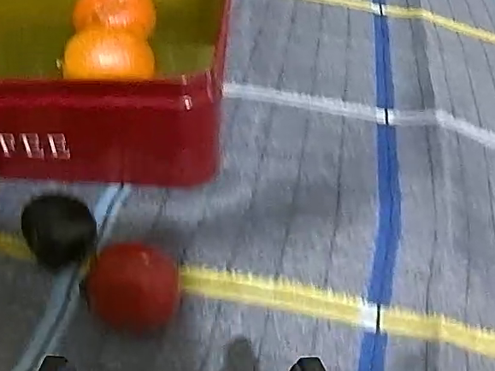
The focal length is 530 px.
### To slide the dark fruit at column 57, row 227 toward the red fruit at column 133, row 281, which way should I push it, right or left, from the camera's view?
right

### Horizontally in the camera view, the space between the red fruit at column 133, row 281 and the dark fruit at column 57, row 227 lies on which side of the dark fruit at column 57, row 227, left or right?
right

